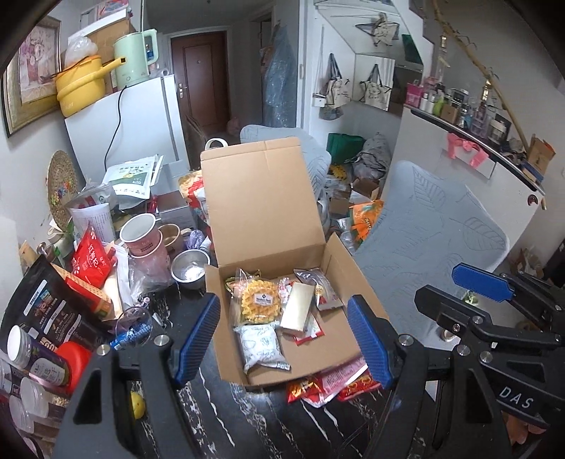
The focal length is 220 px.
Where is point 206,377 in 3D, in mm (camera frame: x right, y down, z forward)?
(-142, 261, 330)

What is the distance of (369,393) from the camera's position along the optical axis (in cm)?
30.4

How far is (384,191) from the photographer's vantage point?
5.473 feet

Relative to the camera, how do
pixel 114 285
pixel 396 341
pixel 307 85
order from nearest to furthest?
pixel 396 341 → pixel 114 285 → pixel 307 85

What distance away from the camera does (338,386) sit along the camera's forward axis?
29.5 cm

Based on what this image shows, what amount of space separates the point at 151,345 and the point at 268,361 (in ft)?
1.02

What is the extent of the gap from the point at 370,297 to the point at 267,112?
209.5cm

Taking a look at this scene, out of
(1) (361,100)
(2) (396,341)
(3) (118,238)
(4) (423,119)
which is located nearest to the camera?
(2) (396,341)

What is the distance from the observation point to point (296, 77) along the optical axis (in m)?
1.45

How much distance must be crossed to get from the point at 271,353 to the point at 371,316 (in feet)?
0.96

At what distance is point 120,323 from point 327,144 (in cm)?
219.4

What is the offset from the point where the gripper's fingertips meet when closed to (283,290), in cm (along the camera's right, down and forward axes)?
(0.4, 7.4, 32.0)

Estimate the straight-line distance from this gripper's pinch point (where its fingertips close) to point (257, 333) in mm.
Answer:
264

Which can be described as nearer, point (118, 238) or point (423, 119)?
point (118, 238)

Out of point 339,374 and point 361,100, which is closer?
point 339,374

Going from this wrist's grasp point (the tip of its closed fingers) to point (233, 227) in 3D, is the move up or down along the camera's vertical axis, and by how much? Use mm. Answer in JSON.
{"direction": "up", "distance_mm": 56}

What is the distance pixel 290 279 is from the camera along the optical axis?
19.07 inches

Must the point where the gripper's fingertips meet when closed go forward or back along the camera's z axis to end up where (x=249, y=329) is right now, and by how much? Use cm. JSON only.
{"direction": "forward", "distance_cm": 23.0}

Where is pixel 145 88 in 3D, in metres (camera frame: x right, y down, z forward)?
(-0.524, -0.578, 0.560)

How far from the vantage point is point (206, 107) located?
2999 mm

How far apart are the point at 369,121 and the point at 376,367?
2.25 m

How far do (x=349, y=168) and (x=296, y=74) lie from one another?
101.4 cm

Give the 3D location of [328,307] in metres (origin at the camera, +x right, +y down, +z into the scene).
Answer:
(0.093, 0.136, 0.405)

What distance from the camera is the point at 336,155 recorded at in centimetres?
200.7

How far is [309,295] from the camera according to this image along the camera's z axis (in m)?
0.40

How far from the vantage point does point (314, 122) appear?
1776 millimetres

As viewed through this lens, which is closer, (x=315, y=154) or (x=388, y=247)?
(x=315, y=154)
